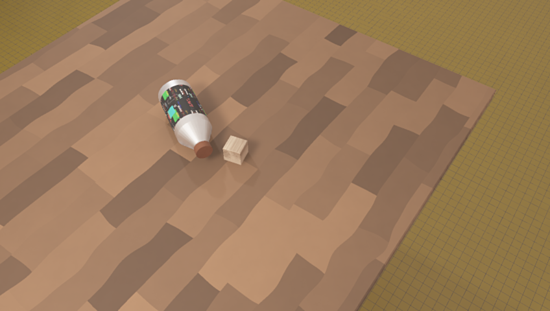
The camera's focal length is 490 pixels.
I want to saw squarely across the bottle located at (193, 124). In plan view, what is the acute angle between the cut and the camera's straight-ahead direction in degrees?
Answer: 64 degrees
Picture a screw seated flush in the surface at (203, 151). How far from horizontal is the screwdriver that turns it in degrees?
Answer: 1 degree
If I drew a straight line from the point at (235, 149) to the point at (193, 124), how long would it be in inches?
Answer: 3 inches
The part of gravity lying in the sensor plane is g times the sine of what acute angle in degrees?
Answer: 39 degrees
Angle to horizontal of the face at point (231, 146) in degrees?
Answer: 1 degree
